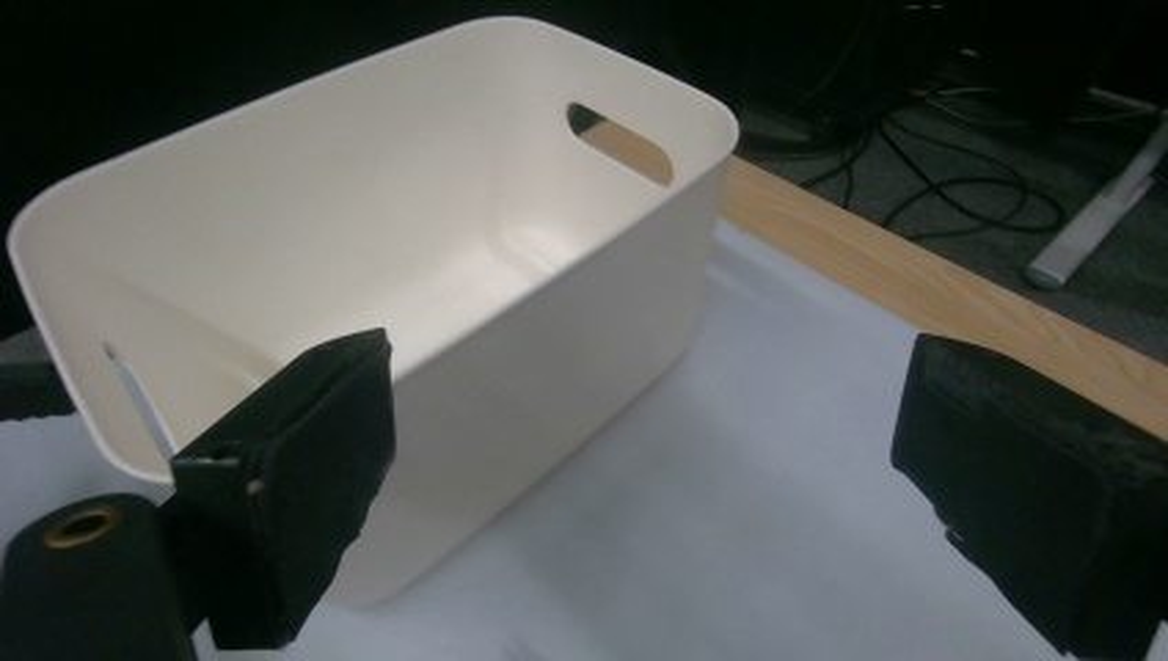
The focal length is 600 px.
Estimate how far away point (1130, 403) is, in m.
0.349
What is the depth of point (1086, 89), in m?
1.305
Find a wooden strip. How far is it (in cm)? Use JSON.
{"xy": [940, 290], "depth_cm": 41.3}
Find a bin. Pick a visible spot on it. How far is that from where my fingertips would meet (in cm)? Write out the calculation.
Where the fingertips would meet: pixel (630, 365), depth ≈ 11.2 cm
Bin: pixel (417, 232), depth ≈ 37.8 cm
Forward = object depth − fingertip depth = 37.8 − 11.2 = 26.6 cm
Right of the fingertips ≈ -11.3 cm
Down from the fingertips ≈ -6.8 cm
Total distance = √(forward² + right² + down²) = √(26.6² + (-11.3)² + (-6.8)²) = 29.7 cm
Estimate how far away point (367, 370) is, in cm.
8.1
